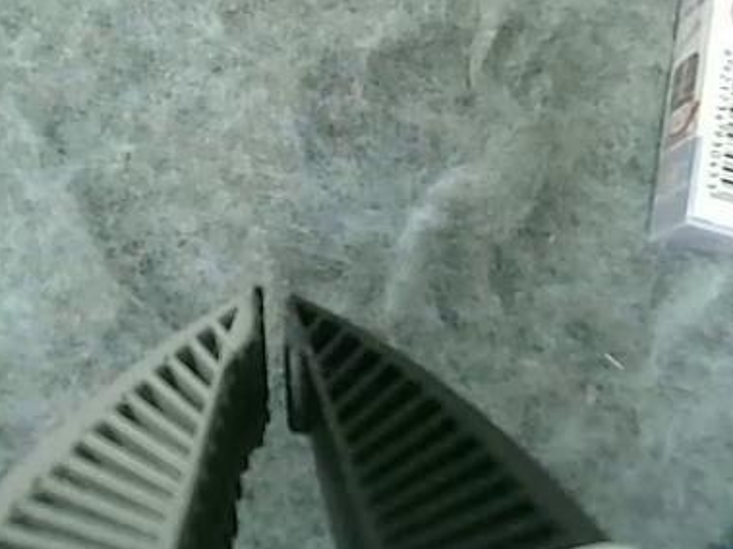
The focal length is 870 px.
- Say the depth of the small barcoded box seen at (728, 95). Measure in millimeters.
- About 155 mm from the camera.
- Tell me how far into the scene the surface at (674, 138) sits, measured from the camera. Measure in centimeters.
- It's 16.1 cm away.
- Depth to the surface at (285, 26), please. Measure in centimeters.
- The camera is 16.1 cm from the surface at (285, 26).
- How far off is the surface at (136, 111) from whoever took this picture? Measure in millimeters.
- The camera is 154 mm from the surface at (136, 111).
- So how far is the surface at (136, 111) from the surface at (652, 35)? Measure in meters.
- 0.100 m
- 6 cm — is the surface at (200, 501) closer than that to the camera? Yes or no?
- no
